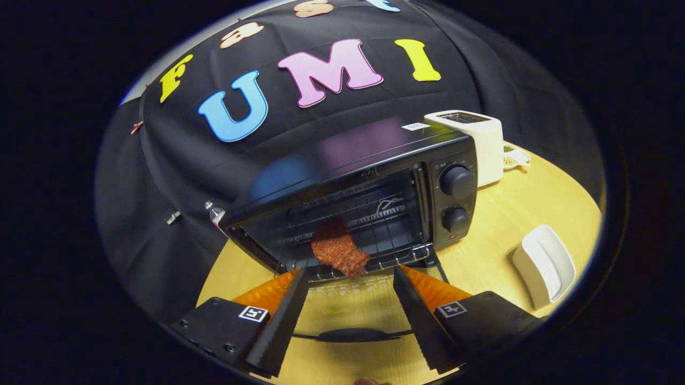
Operator: Determine whether the spot at 399,280 or the spot at 206,168 is closer to the camera.
1: the spot at 399,280 2: the spot at 206,168
Robot: 1
Operator: Measure the spot at 434,247 to the spot at 399,280, straight line.
1: 4.5 inches 2: 8.2 inches 3: 1.3 inches 4: 2.4 inches
Robot: 1
Operator: From where this photo was taken, how far away is the spot at 334,115?
1: 8.4 inches 2: 23.9 inches 3: 16.8 inches 4: 11.9 inches
Robot: 2
